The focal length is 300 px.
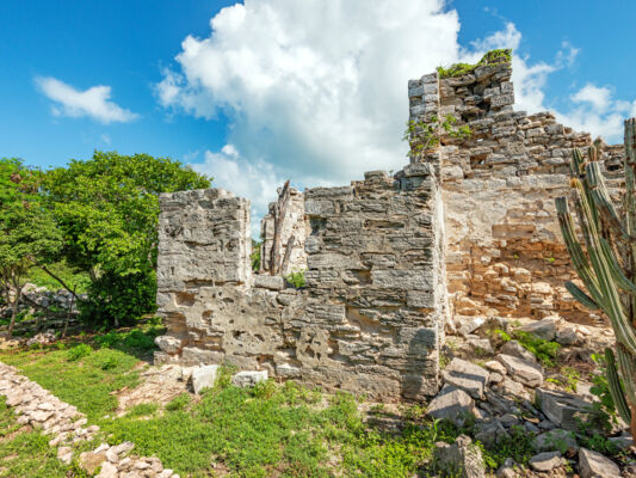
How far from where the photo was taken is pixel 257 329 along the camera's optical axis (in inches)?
186

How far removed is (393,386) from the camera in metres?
3.89

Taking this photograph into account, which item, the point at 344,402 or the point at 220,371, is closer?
the point at 344,402

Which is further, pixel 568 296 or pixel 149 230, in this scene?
pixel 149 230

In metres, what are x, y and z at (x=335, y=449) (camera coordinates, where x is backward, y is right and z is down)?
(-3.17, 0.20, 2.26)

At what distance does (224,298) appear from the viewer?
4934mm

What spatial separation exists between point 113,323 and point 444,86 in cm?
1183

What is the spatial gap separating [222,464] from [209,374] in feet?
5.31

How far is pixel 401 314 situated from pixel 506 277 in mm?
3326

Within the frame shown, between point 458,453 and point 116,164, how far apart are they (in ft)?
52.5

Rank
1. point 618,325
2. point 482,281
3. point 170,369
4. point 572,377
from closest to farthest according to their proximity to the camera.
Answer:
point 618,325 < point 572,377 < point 170,369 < point 482,281

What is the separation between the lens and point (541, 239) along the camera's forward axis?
5.62m

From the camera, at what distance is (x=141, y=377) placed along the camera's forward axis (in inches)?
198

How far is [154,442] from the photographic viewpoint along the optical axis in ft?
10.8

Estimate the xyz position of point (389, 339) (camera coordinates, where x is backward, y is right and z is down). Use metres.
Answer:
(-3.93, 0.97, 1.35)

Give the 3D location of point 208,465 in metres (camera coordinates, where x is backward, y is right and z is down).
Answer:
(-3.01, -1.10, 2.28)

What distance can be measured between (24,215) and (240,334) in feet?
23.0

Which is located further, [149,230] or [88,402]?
[149,230]

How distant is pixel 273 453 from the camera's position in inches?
122

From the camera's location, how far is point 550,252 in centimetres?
565

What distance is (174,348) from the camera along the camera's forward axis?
5275 millimetres

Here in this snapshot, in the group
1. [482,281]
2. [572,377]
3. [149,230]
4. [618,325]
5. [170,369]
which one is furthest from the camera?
[149,230]

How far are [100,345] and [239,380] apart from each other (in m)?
4.83
